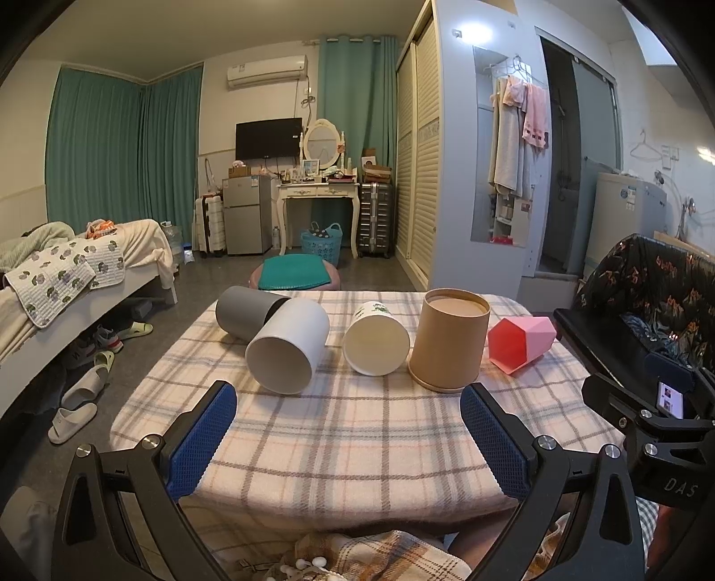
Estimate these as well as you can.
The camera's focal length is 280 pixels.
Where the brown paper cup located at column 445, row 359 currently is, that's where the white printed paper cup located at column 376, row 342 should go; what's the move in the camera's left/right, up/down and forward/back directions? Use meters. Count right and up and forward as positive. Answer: 0.068, -0.016, -0.027
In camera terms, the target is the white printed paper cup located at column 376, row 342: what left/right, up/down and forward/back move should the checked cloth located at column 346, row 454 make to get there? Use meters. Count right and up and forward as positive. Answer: 0.031, 0.085, 0.083
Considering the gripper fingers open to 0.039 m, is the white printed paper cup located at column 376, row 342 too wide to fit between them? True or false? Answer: true
